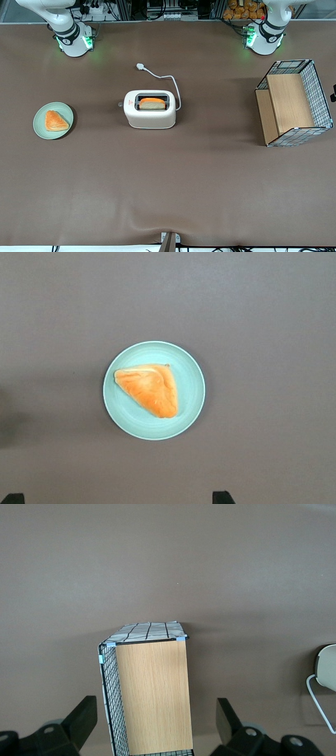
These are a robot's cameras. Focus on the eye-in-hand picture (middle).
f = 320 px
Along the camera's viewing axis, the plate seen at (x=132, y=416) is 64.8 centimeters out.
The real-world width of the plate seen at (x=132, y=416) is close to 19.8 centimeters.
